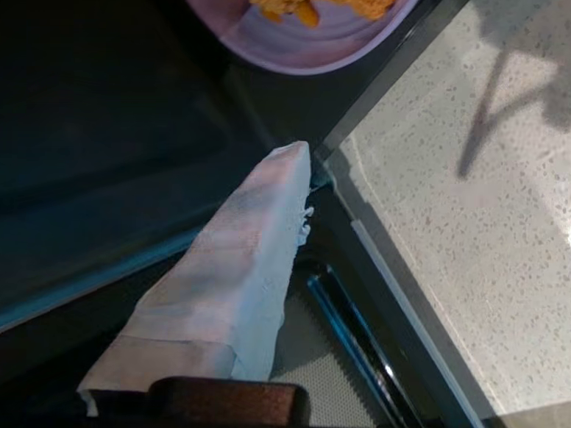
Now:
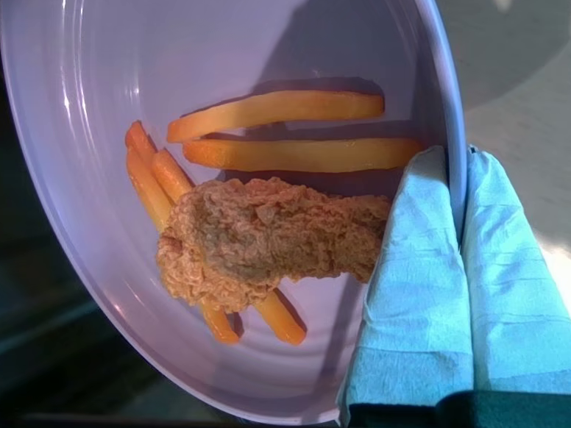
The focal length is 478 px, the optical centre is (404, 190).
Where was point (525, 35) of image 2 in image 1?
out of view
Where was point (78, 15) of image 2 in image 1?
out of view
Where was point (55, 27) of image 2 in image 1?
out of view
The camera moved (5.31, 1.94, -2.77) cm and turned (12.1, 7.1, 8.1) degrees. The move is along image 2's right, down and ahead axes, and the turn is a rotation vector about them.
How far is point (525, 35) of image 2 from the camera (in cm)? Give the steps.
Match in image 1: out of view, so can't triangulate
Depth ≈ 24.4 cm
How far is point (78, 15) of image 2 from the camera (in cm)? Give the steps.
Match in image 1: out of view, so can't triangulate
Depth ≈ 17.0 cm
